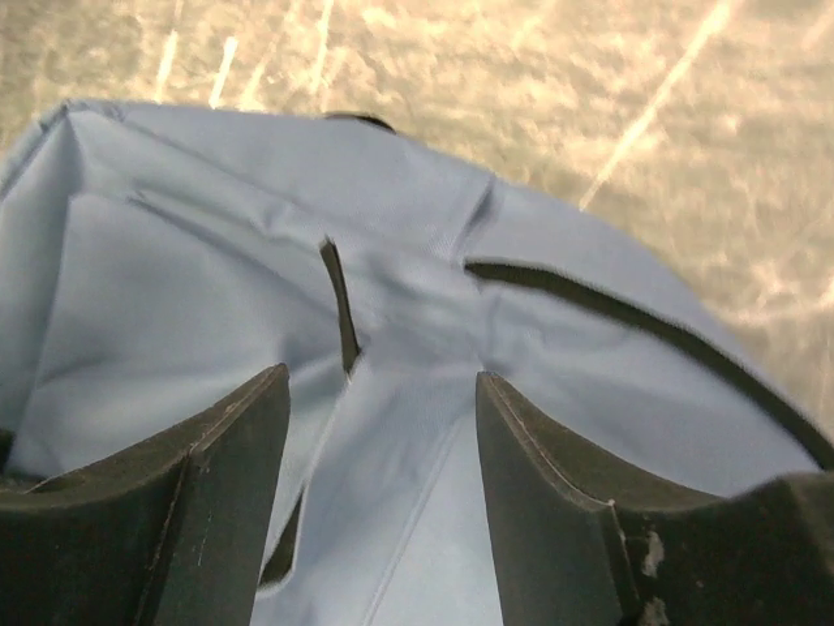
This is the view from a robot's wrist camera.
need to line the fingers up with the bag @ 150,279, which way, left or right? Answer: Relative to the gripper, the bag @ 150,279 is on the left.
